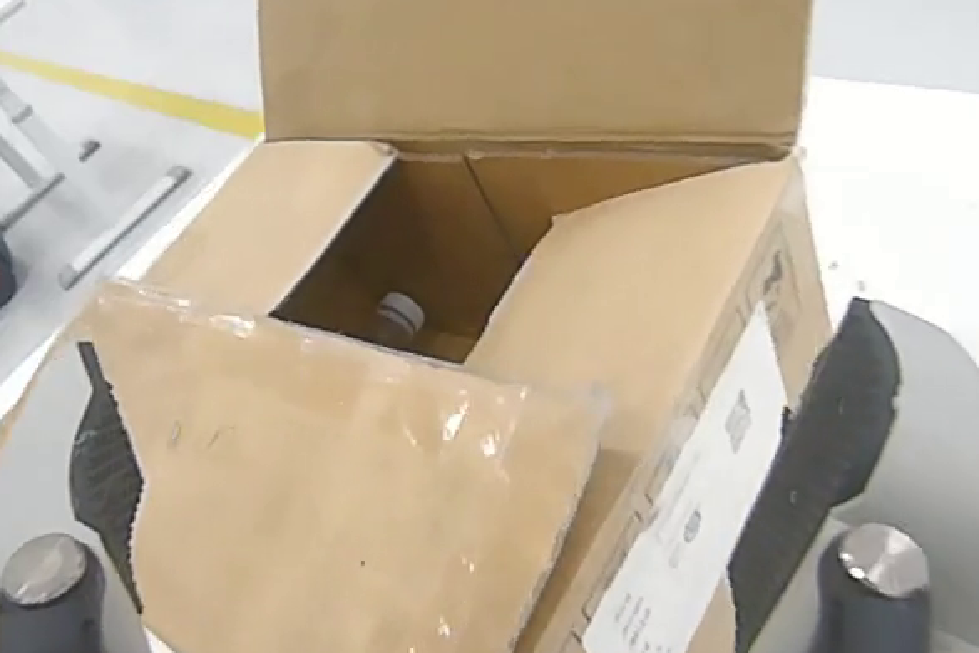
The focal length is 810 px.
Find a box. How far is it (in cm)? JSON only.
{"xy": [534, 67], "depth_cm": 33.6}
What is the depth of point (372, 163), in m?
0.39
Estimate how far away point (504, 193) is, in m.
0.38
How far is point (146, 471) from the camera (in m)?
0.31
